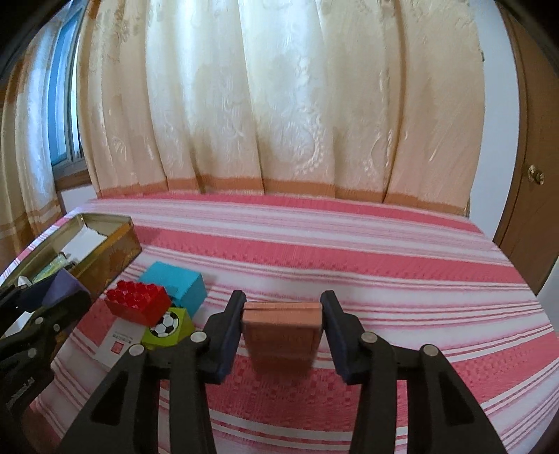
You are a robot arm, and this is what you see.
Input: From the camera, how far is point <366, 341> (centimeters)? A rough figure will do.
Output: 7
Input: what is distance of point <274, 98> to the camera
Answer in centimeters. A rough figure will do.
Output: 34
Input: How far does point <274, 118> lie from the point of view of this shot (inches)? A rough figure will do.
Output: 14
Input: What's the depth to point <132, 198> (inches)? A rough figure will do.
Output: 19
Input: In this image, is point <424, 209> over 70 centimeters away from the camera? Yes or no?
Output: No
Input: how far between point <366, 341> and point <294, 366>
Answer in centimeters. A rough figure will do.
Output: 6
